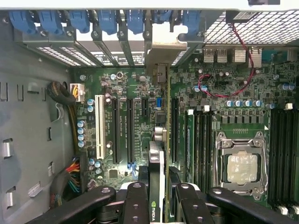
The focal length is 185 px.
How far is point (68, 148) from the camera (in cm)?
24.3
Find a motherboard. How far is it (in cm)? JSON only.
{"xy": [140, 93], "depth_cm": 25.5}
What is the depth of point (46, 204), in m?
0.188
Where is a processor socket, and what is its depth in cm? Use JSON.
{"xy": [241, 165], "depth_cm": 25.8}
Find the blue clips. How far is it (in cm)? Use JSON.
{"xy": [107, 21], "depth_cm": 12.9}
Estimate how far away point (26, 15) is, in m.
0.129
